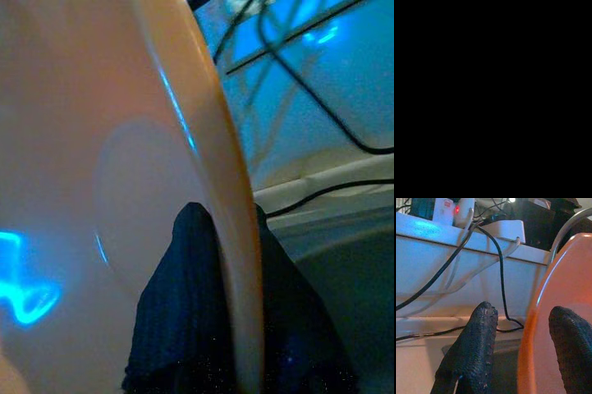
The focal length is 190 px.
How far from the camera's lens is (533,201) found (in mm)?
569

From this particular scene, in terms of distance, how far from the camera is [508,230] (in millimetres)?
408

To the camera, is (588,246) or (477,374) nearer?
(477,374)

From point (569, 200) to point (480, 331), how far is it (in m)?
0.701

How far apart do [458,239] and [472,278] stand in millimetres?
98

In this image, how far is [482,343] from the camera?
0.068m

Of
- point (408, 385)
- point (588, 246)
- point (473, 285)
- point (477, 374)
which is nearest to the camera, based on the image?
point (477, 374)

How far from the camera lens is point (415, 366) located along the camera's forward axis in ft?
1.029

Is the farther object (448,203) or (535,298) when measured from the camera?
(448,203)

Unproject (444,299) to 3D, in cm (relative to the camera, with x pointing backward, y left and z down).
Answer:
(-42.7, 11.1, 0.8)

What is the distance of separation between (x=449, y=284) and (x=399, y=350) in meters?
0.161

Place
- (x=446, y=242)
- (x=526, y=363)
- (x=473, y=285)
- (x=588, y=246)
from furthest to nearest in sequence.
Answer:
(x=473, y=285) > (x=446, y=242) > (x=588, y=246) > (x=526, y=363)

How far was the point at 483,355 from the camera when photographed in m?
0.065

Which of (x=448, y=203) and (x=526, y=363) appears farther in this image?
(x=448, y=203)

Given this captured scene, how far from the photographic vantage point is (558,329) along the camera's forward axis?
8.6 centimetres

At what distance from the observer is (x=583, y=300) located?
0.537 ft

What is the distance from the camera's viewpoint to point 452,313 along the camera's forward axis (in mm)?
446

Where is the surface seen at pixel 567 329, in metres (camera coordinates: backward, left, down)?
(-0.078, -0.031, 0.015)

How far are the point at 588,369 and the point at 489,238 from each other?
37.1 centimetres

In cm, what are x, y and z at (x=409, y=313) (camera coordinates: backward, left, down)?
(-40.2, 17.5, 3.8)

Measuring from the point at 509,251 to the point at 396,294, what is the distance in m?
0.239

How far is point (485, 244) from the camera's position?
0.411 metres

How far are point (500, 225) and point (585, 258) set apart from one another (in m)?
0.290
